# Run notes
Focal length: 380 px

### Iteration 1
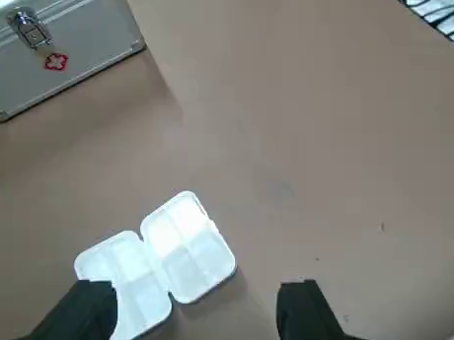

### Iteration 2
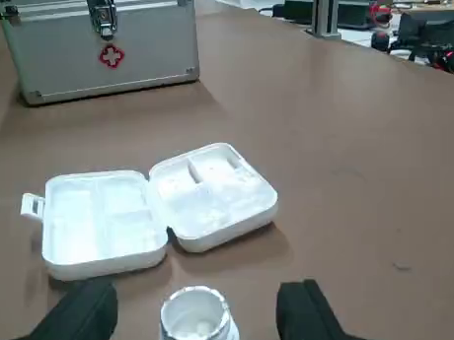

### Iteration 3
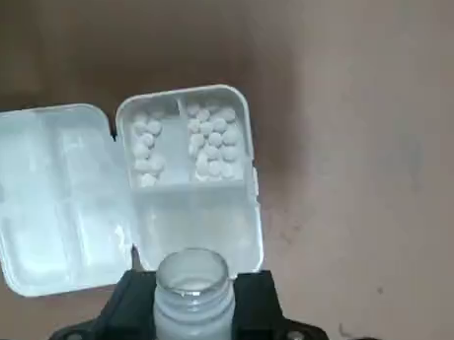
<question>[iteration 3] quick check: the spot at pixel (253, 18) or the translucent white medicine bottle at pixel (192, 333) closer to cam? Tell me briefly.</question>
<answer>Should be the translucent white medicine bottle at pixel (192, 333).</answer>

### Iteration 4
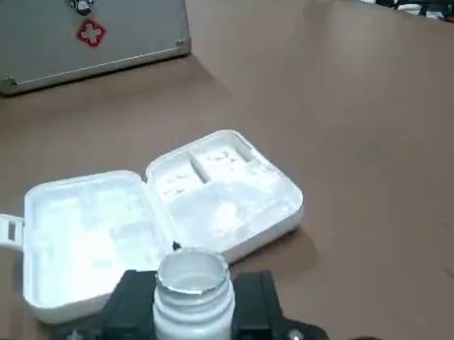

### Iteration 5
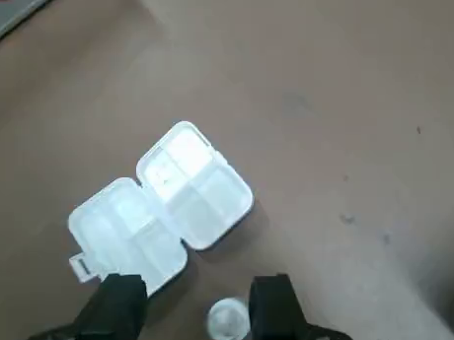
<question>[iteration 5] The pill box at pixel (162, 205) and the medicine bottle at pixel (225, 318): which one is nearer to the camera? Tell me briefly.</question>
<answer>That would be the medicine bottle.</answer>

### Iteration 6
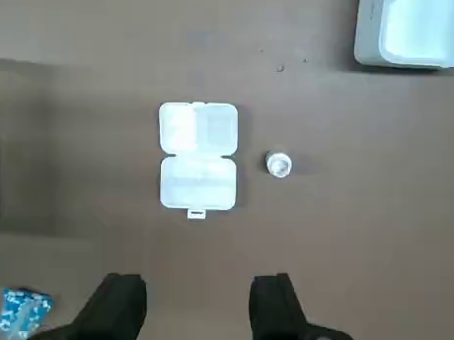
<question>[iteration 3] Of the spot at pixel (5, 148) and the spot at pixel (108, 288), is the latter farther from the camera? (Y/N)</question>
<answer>Y</answer>
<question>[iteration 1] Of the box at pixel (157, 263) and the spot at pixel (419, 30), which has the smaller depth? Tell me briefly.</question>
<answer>The box at pixel (157, 263).</answer>
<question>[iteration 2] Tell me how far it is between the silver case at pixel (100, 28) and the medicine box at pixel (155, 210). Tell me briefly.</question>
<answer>I'd say 32.3 cm.</answer>
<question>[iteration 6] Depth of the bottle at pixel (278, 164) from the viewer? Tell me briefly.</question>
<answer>Approximately 53.1 cm.</answer>
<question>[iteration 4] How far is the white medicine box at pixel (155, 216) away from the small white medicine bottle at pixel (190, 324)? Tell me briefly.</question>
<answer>It comes to 12.4 cm.</answer>
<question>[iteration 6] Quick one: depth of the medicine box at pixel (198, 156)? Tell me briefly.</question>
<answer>Maybe 55.1 cm.</answer>
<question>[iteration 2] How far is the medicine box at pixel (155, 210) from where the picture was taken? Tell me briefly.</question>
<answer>The medicine box at pixel (155, 210) sits about 27.4 cm away.</answer>
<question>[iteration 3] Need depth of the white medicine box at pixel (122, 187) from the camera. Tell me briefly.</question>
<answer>I'd say 22.0 cm.</answer>
